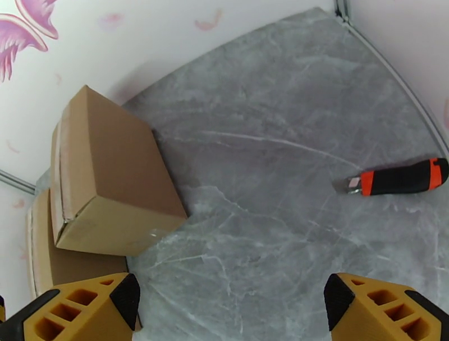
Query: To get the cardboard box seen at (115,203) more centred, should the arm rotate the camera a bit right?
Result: no
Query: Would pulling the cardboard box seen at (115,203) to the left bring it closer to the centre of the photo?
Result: no
